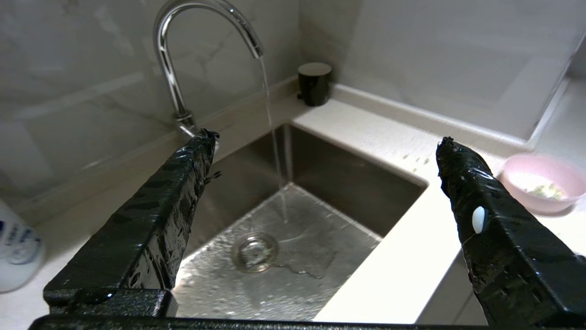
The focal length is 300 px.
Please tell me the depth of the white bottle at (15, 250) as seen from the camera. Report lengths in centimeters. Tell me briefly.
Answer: 46.2 cm from the camera.
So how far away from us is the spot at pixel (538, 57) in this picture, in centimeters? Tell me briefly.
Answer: Its depth is about 52.7 cm.
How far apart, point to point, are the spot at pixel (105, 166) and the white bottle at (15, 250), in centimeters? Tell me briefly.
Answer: Roughly 21.7 cm in a straight line.
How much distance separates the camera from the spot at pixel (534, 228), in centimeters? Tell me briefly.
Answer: Somewhere near 8.5 cm.
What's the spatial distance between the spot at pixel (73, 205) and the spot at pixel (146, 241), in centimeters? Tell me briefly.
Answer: They're about 66.9 cm apart.
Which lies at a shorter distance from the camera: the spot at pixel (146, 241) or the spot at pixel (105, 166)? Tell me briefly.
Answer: It's the spot at pixel (146, 241).
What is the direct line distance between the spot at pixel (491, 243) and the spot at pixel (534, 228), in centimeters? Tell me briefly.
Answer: My estimate is 1.1 cm.
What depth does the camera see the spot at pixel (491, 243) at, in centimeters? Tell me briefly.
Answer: Roughly 8.9 cm from the viewpoint.
